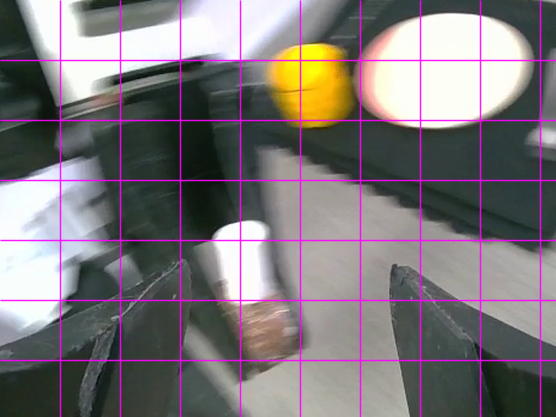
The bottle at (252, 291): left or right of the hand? For the bottle at (252, 291), it's left.
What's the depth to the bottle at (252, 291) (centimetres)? 18.3 centimeters, roughly.
